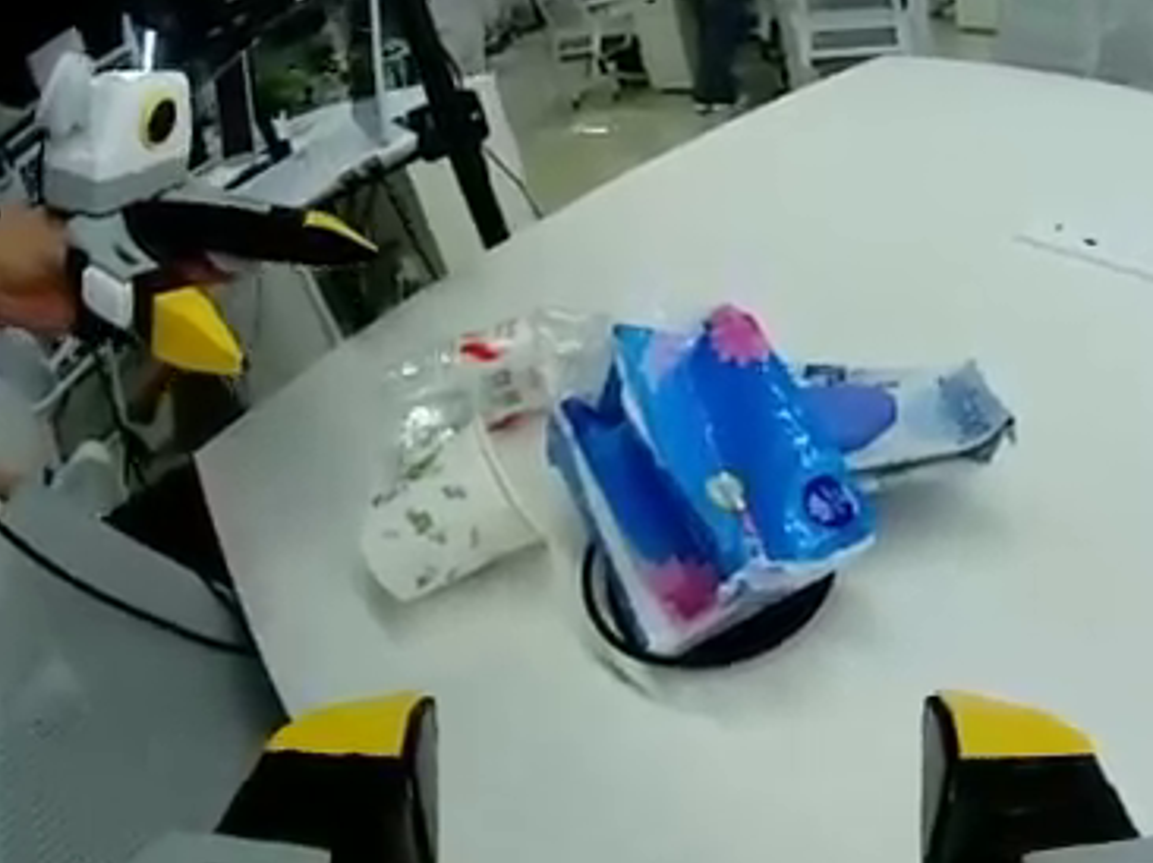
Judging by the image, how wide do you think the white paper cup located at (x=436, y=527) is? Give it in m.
0.055 metres
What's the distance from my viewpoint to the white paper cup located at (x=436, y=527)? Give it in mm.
289 millimetres
